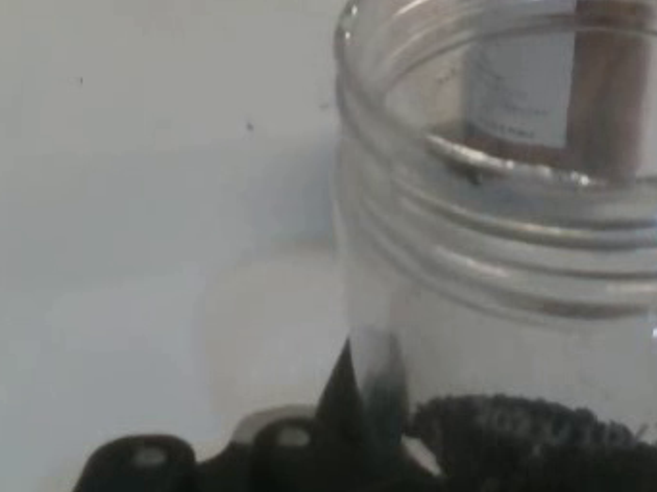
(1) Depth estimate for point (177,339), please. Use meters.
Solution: 0.342
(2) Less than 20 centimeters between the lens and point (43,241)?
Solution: no
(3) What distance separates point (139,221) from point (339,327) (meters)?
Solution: 0.082
